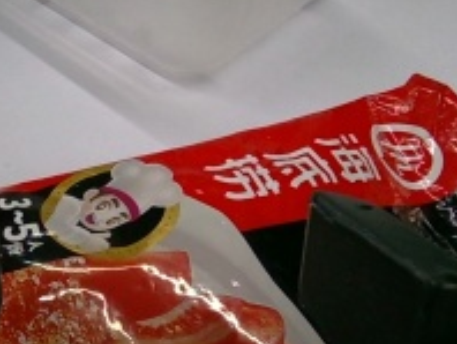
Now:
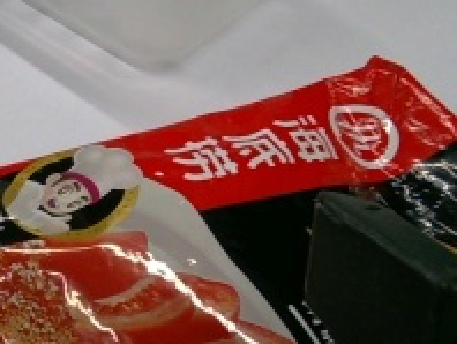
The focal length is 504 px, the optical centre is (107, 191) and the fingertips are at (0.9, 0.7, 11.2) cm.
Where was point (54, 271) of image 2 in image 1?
[94, 290]
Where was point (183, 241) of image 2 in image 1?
[225, 262]
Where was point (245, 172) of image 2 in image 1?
[288, 191]
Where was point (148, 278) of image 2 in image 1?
[190, 300]
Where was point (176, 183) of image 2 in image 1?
[217, 202]
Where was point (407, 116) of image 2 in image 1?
[452, 137]
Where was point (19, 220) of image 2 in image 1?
[58, 236]
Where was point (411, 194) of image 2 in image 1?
[456, 218]
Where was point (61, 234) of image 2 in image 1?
[100, 251]
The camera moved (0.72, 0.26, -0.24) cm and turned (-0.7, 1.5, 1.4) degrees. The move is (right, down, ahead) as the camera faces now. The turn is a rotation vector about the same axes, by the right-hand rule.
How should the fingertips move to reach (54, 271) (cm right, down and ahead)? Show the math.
Match in image 1: (94, 290)
Lens distortion: small
With the camera's turn undone = (94, 290) rotated by (0.7, -1.5, -1.4) degrees = (83, 284)
Shift in x = 83 - 54 = 29 px
Pixels from centre = 83 - 107 = -24 px
Depth = (focal length × move right - pixels from centre × move ahead) / shift = (504 × 0.72 - (-24) × (-0.24)) / 29 = (362.88 - 5.76) / 29 = 357.12 / 29 = 12.3 cm
Right of the camera = (x - centre x) × depth / focal length = (54 - 107) × 12.3 / 504 = -1.3 cm
Down from the camera = (y - centre y) × depth / focal length = (271 - 191) × 12.3 / 504 = 2.0 cm
Offset = (right, down, depth) - fingertips = (-1.3, 2.0, 12.3) - (0.9, 0.7, 11.2) = (-2.2, 1.3, 1.1) cm
Between the fingers? maybe
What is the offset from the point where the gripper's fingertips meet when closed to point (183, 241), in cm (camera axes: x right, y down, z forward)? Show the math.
Match in image 1: (225, 262)
Lens distortion: small
With the camera's turn undone = (225, 262) rotated by (0.7, -1.5, -1.4) degrees = (213, 253)
Shift in x = 213 - 183 = 30 px
Pixels from centre = 213 - 107 = 106 px
Depth = (focal length × move right - pixels from centre × move ahead) / shift = (504 × 0.72 - 106 × (-0.24)) / 30 = (362.88 - (-25.44)) / 30 = 388.32 / 30 = 12.9 cm
Right of the camera = (x - centre x) × depth / focal length = (183 - 107) × 12.9 / 504 = 1.9 cm
Down from the camera = (y - centre y) × depth / focal length = (241 - 191) × 12.9 / 504 = 1.3 cm
Offset = (right, down, depth) - fingertips = (1.9, 1.3, 12.9) - (0.9, 0.7, 11.2) = (1.0, 0.6, 1.7) cm
Between the fingers? maybe
